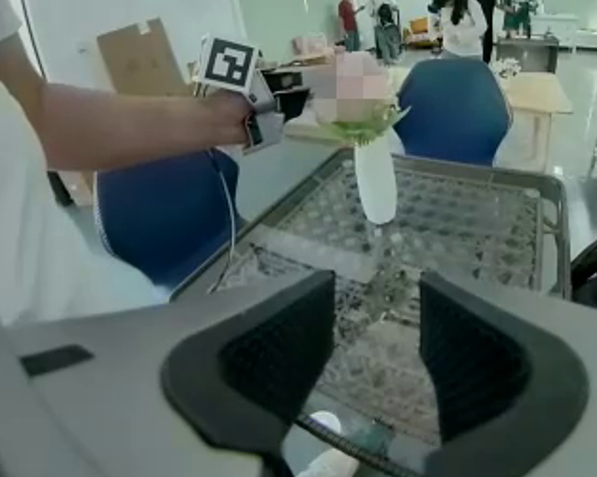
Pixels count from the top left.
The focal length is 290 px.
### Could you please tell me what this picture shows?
A gripper camera looks across a patterned glass-topped table at a white vase of flowers, with a person's arm and a second device reaching in from the left.

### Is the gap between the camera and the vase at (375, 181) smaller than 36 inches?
yes

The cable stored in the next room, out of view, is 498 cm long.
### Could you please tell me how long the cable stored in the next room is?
The cable stored in the next room is 498 cm long.

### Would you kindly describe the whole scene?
The view is from a gripper with two dark jaws, facing a glass-topped table with a woven pattern and a white vase holding flowers and green leaves. A person in white on the left holds a device with a black-and-white square tag near the flowers, and blue chairs stand around the table. Several people and more furniture can be seen in the bright room behind.

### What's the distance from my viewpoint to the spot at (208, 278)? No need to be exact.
approximately 22 inches

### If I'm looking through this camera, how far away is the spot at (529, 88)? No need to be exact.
approximately 43 inches

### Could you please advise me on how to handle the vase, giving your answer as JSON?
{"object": "white vase", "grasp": "hold the body gently from both sides", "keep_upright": true, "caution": "avoid squeezing hard or crushing the flowers, and set it down softly on the glass"}

